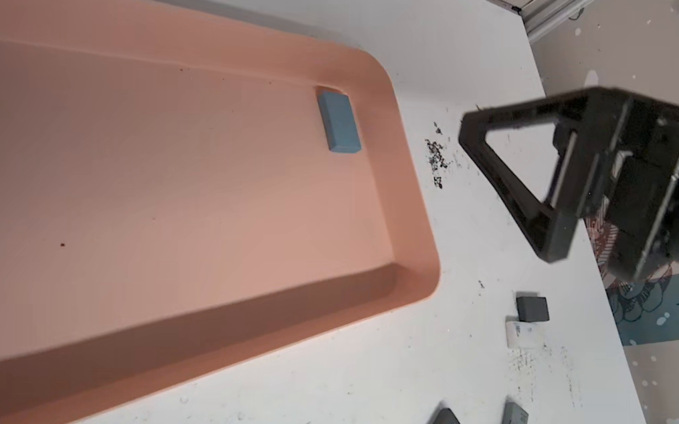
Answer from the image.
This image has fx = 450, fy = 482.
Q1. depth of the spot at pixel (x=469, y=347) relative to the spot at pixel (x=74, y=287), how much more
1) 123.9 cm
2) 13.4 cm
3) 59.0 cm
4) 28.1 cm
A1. 2) 13.4 cm

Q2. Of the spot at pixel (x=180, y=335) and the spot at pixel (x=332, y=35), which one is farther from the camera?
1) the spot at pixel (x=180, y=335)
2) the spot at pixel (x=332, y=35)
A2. 2) the spot at pixel (x=332, y=35)

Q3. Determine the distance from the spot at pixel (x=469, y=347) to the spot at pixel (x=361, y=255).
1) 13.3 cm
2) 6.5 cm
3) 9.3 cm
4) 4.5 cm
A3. 1) 13.3 cm

